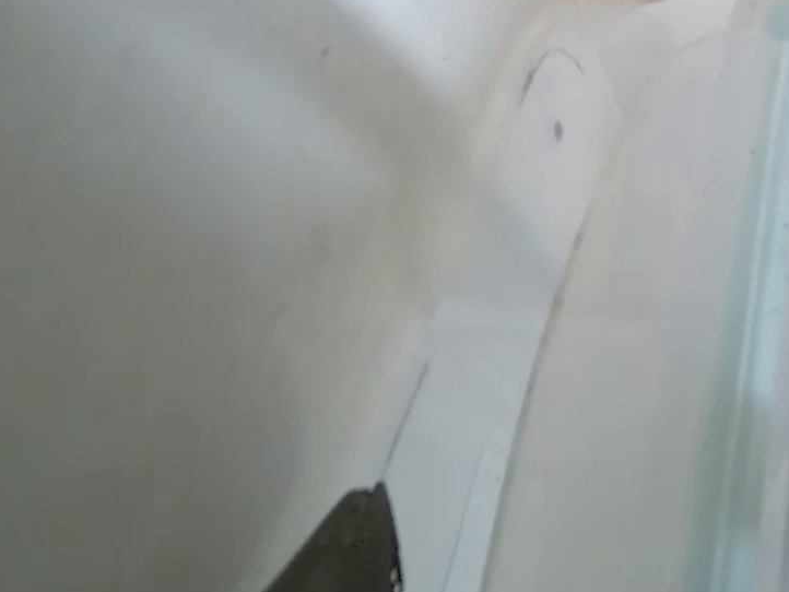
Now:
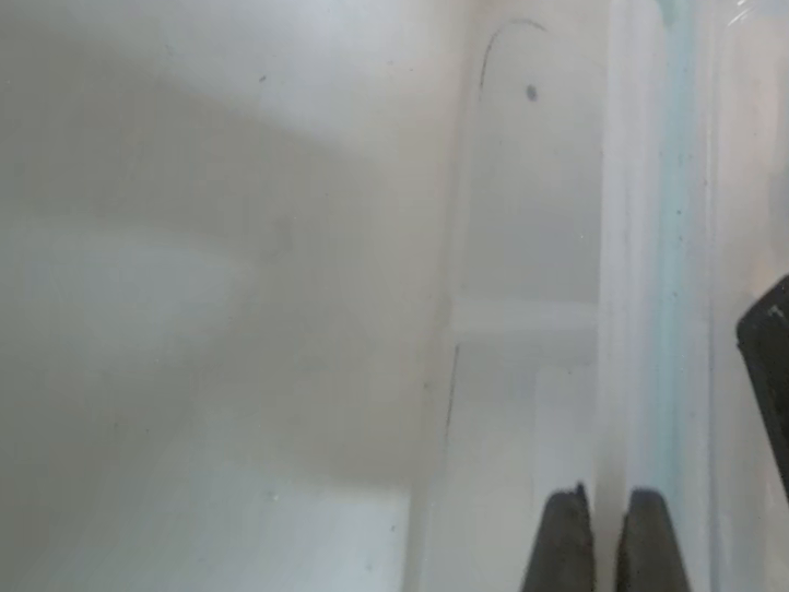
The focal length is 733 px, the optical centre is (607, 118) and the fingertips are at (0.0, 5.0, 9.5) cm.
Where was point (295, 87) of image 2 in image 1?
[354, 66]
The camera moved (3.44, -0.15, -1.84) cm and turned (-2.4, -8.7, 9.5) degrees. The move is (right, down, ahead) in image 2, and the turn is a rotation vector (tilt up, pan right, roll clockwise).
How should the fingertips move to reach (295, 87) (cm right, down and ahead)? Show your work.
Same point in image 1: (354, 66)
Lens distortion: small
Without the rotation = (354, 66) rotated by (2.4, 8.7, -9.5) degrees = (465, 70)
Parallax in x = 465 − 295 = 170 px
Pixels from centre = 465 − 607 = -142 px
Depth = (focal length × move right − pixels from centre × move ahead) ÷ parallax = (733 × 3.44 − (-142) × (-1.84)) ÷ 170 = (2521.52 − 261.28) ÷ 170 = 2260.24 ÷ 170 = 13.3 cm
Right of the camera = (x − centre x) × depth ÷ focal length = (295 − 607) × 13.3 ÷ 733 = -5.7 cm
Down from the camera = (y − centre y) × depth ÷ focal length = (87 − 118) × 13.3 ÷ 733 = -0.6 cm
Offset = (right, down, depth) − fingertips = (-5.7, -0.6, 13.3) − (0.0, 5.0, 9.5) = (-5.7, -5.6, 3.8) cm
Would closing now pinch that exact spot? no
